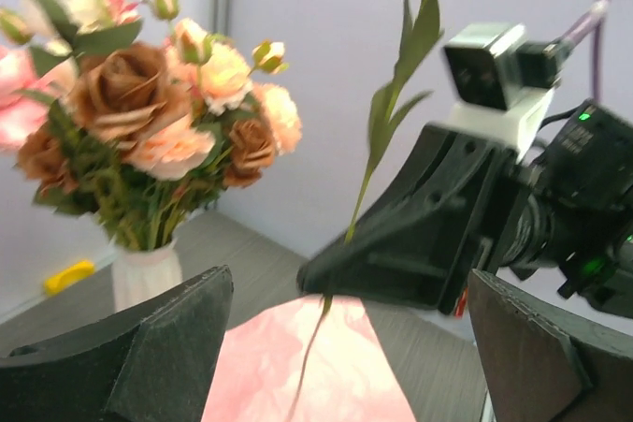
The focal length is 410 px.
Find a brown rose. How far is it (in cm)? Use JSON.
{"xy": [125, 102], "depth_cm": 20.6}
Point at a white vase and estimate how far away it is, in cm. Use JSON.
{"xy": [147, 270], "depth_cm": 47.3}
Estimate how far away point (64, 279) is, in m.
0.688
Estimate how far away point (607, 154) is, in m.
0.237
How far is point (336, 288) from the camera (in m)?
0.207
